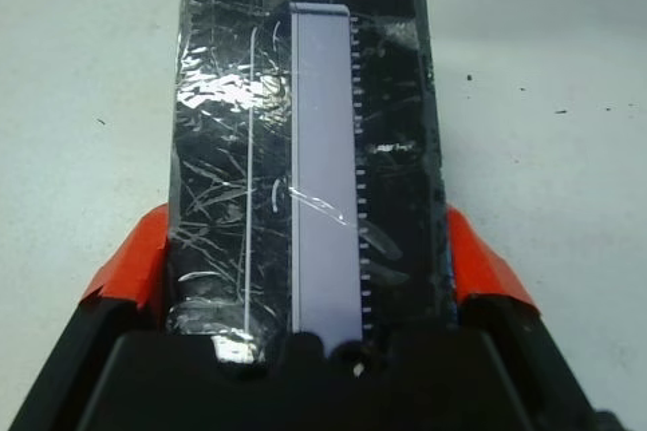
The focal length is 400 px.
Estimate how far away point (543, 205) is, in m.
0.12
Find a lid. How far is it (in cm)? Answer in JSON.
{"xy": [302, 150], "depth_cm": 10.0}
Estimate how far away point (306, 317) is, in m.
0.09
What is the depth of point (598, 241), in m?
0.12
